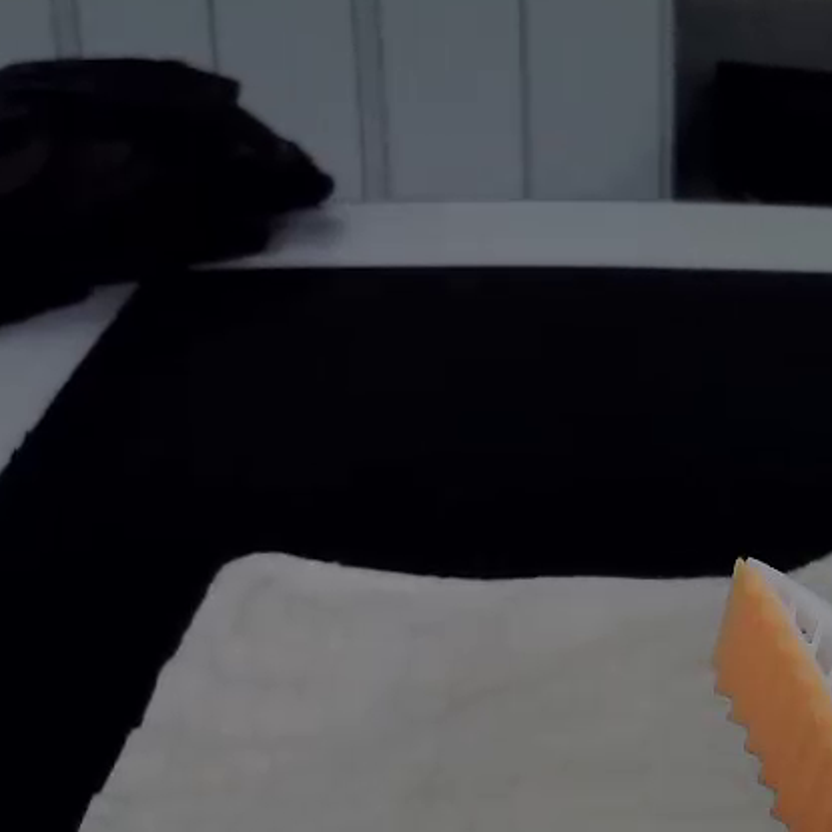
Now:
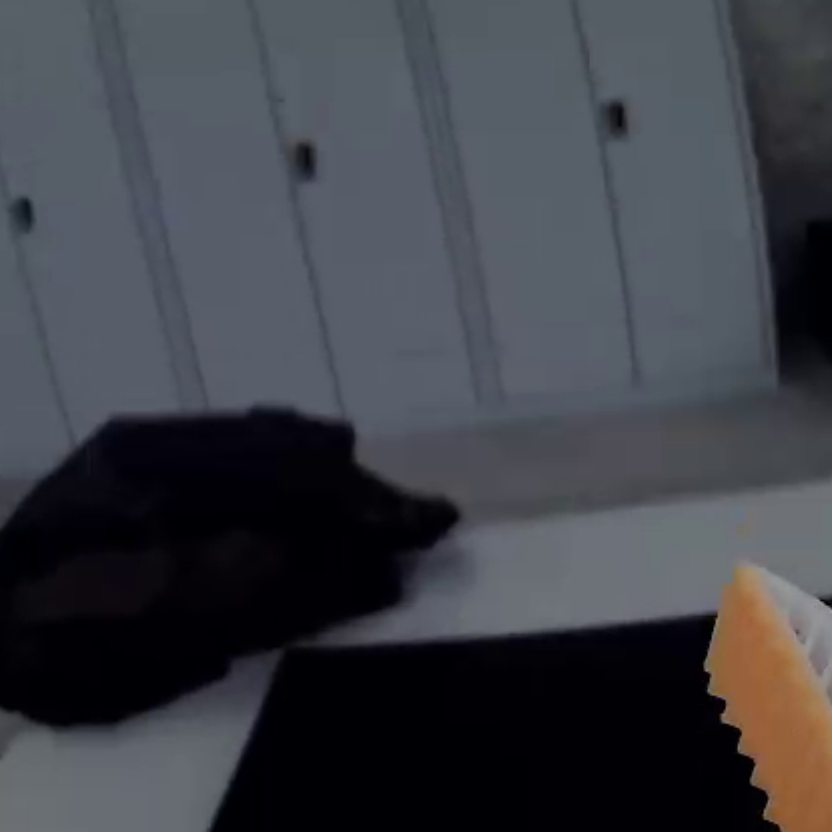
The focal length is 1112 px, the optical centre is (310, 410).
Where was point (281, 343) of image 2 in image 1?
hidden
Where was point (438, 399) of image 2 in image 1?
hidden
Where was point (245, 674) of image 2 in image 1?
[103, 296]
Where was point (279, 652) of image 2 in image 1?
[143, 277]
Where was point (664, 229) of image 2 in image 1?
[570, 43]
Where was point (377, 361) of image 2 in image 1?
hidden
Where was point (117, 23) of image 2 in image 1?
out of view
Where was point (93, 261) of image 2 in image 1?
[0, 31]
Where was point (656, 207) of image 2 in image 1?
[564, 21]
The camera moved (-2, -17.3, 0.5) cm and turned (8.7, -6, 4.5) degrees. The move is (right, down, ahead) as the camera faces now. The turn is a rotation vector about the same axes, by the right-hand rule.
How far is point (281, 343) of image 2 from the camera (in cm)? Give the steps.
In image 1: hidden, so can't triangulate
Estimated depth ≈ 363.7 cm
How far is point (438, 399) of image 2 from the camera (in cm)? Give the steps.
In image 1: hidden, so can't triangulate
Estimated depth ≈ 360.0 cm
